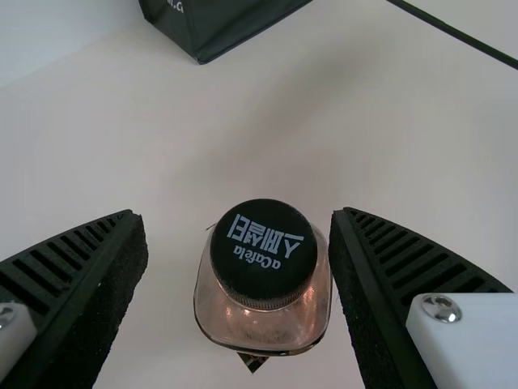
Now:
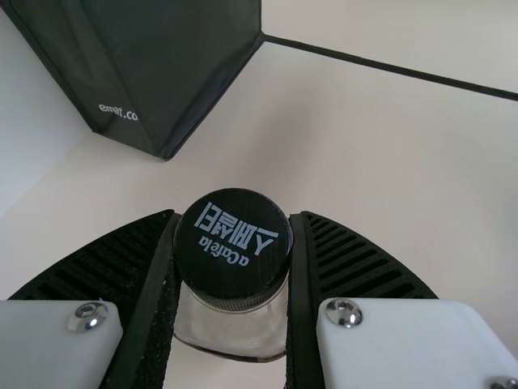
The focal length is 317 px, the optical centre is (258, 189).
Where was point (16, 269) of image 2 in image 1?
[36, 115]
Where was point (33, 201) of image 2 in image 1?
[71, 64]
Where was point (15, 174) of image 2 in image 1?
[61, 32]
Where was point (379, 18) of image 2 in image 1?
out of view
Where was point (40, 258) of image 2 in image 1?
[58, 113]
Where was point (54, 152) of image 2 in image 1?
[103, 26]
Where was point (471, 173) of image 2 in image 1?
[516, 175]
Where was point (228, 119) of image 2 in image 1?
[276, 44]
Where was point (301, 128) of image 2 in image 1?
[346, 74]
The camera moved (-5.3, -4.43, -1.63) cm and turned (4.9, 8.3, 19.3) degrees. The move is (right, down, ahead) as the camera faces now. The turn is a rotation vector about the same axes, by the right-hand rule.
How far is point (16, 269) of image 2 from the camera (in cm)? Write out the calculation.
Match in image 1: (36, 115)
Lens distortion: small
Corrected for the turn = (36, 115) rotated by (-4.9, -8.3, -19.3) degrees = (-48, 230)
Parallax in x = -48 − 16 = -64 px
Pixels from centre = -48 − 258 = -306 px
Depth = (focal length × move right − pixels from centre × move ahead) / parallax = (317 × (-5.3) − (-306) × (-1.63)) / (-64) = (-1680.1 − 498.78) / (-64) = -2178.88 / (-64) = 34.0 cm
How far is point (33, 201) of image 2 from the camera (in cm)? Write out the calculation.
Match in image 1: (71, 64)
Lens distortion: small
Corrected for the turn = (71, 64) rotated by (-4.9, -8.3, -19.3) degrees = (-22, 164)
Parallax in x = -22 − 33 = -55 px
Pixels from centre = -22 − 258 = -280 px
Depth = (focal length × move right − pixels from centre × move ahead) / parallax = (317 × (-5.3) − (-280) × (-1.63)) / (-55) = (-1680.1 − 456.4) / (-55) = -2136.5 / (-55) = 38.8 cm
